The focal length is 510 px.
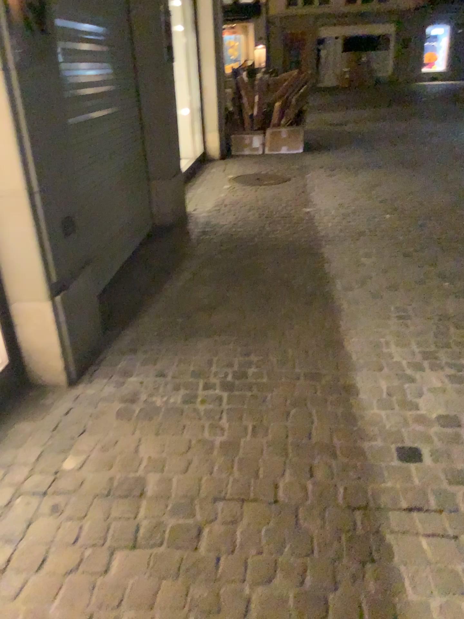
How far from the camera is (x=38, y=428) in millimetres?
2104

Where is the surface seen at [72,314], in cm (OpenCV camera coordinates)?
(-76, 6, 245)

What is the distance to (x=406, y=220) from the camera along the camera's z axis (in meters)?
4.70

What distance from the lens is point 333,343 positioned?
107 inches

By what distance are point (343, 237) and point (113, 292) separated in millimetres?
2042

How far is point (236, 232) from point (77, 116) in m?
1.84

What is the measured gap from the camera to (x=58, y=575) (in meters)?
1.50

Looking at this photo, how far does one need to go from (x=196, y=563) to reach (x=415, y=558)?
0.66 m

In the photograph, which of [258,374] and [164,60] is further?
[164,60]

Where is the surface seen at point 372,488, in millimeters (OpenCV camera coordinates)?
(491, 645, 1782)

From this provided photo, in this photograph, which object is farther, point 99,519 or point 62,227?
point 62,227

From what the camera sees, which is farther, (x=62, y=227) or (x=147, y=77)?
(x=147, y=77)

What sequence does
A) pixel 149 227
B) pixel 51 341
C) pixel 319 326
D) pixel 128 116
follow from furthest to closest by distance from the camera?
pixel 149 227, pixel 128 116, pixel 319 326, pixel 51 341

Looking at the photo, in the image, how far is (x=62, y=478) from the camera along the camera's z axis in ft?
6.06

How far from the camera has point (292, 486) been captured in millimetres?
1799

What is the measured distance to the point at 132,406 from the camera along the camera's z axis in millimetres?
2240

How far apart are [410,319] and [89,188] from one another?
2.11 meters

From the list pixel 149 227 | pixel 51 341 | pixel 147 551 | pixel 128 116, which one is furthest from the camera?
pixel 149 227

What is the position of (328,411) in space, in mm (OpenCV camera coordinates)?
(417, 463, 2189)

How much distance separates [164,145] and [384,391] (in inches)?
119

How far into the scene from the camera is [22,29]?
6.29 feet

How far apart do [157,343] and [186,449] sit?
2.85 ft

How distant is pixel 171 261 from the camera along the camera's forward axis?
3891 millimetres
